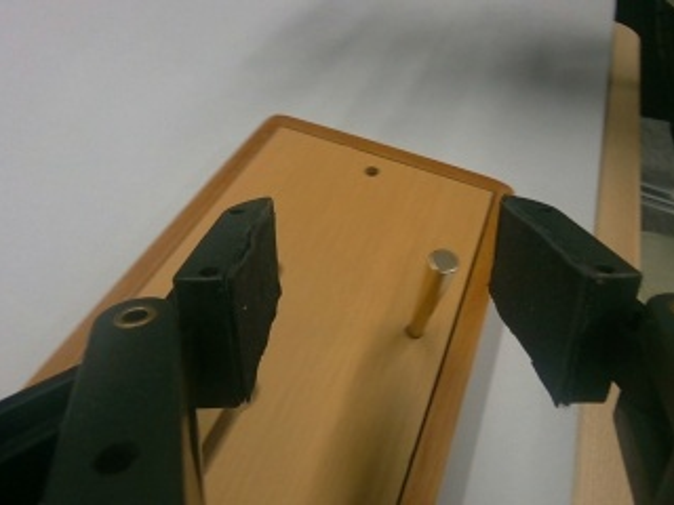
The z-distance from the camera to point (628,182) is 25 centimetres.
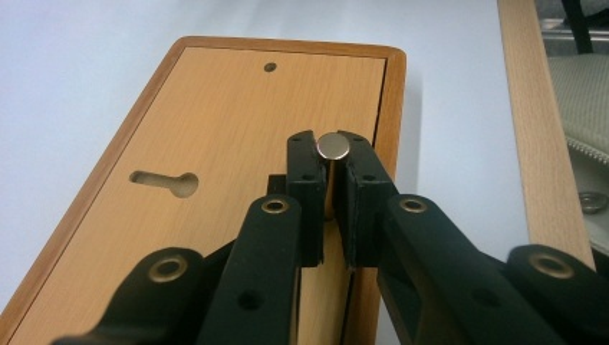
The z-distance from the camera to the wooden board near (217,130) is 13 centimetres.
